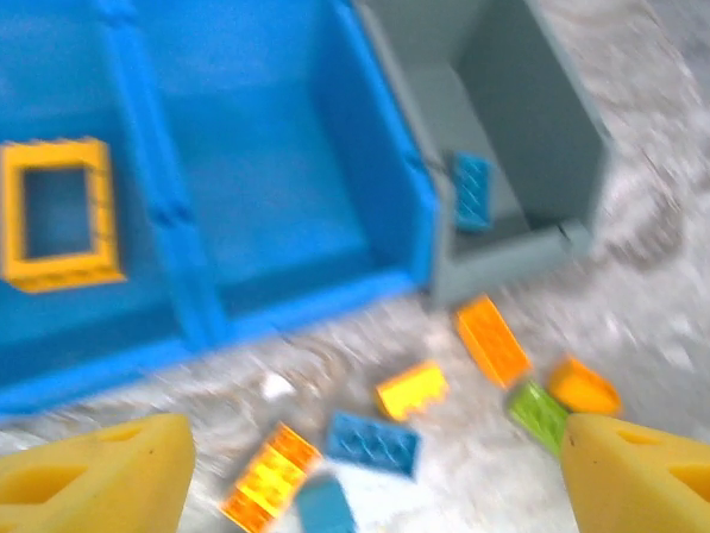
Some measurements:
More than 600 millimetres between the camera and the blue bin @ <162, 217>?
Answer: No.
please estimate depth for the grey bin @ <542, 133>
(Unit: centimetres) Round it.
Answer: 38 centimetres.
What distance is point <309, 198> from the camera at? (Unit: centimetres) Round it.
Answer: 39 centimetres.
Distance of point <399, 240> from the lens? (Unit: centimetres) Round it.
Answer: 33 centimetres.
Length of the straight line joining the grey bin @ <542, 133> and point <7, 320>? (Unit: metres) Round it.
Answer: 0.42 metres.
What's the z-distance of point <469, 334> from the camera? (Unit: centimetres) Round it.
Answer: 36 centimetres.
